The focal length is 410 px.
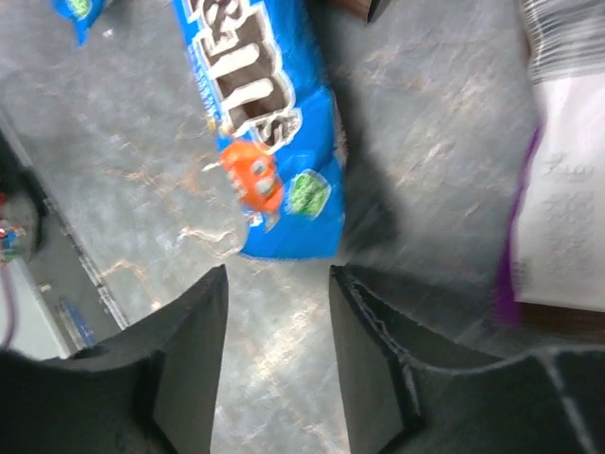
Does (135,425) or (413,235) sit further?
(413,235)

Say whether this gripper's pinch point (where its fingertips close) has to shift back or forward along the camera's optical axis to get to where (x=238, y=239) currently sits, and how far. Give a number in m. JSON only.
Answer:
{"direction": "forward", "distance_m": 0.038}

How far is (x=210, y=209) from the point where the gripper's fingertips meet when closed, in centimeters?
6.4

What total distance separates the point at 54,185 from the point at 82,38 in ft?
0.51

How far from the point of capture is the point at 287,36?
0.402ft

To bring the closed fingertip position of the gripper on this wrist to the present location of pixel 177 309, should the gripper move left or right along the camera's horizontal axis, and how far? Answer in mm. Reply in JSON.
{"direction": "left", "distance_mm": 22}

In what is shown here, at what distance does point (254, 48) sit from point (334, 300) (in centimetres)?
8.7

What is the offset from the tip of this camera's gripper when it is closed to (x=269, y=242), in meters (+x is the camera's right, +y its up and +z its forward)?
(-0.002, 0.012, -0.010)

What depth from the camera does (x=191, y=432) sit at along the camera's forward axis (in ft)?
0.30

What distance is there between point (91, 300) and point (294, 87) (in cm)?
26.3

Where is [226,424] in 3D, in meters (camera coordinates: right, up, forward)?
(-0.042, -0.108, 0.221)

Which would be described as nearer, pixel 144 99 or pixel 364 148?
pixel 364 148

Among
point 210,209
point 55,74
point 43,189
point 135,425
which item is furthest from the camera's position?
point 43,189

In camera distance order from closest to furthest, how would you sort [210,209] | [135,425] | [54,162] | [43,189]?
[135,425], [210,209], [54,162], [43,189]

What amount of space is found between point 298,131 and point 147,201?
137mm

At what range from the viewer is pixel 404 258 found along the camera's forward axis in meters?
0.14

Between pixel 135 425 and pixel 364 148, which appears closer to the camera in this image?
pixel 135 425

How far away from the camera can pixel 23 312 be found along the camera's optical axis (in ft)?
1.44

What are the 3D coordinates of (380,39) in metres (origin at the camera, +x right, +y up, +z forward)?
(0.024, 0.058, 0.127)

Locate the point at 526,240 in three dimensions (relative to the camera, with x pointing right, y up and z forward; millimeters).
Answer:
(53, -3, 99)

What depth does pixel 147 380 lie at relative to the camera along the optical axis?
0.205 ft

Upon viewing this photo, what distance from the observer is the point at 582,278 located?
9.5cm

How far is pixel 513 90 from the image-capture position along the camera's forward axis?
10.7 centimetres

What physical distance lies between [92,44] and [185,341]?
22.8 cm

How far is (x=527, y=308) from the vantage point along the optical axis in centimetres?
10.8

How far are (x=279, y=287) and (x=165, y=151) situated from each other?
96 mm

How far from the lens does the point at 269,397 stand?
0.19 m
